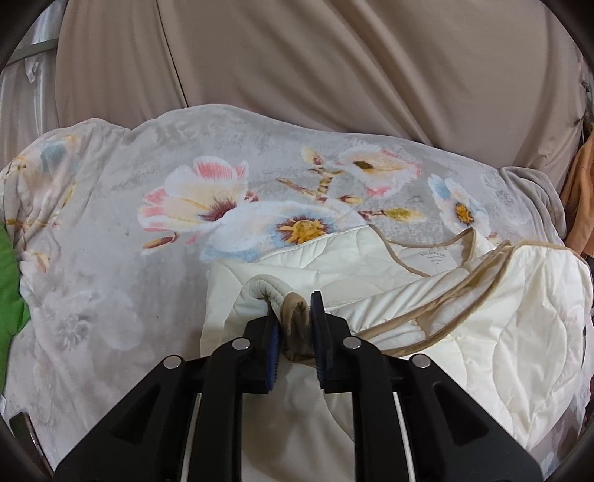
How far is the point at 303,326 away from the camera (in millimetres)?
104

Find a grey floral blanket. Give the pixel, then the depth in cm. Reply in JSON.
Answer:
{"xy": [110, 259], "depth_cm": 24.4}

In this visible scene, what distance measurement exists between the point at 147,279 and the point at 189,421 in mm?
230

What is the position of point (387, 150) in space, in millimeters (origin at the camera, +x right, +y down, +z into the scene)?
(203, -203, 453)

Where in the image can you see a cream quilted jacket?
(463, 306)

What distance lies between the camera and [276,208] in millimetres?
331

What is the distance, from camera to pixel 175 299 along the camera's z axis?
0.720 ft

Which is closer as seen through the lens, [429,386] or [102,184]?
[429,386]

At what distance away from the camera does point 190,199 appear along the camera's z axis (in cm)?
32.5

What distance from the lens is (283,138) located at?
0.456 m

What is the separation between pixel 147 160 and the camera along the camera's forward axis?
36.0cm

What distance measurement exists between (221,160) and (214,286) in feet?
0.904

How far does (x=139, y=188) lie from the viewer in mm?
329

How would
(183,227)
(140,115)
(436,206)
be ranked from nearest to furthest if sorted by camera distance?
(183,227) < (436,206) < (140,115)

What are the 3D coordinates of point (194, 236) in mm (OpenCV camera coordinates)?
(-137, -6, 287)

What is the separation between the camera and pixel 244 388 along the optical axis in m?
0.065

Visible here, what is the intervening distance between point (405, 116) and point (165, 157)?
0.531 meters

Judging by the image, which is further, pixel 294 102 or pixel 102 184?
pixel 294 102

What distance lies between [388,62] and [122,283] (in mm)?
589

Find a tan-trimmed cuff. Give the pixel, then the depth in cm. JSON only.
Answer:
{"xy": [294, 314], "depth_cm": 10.4}
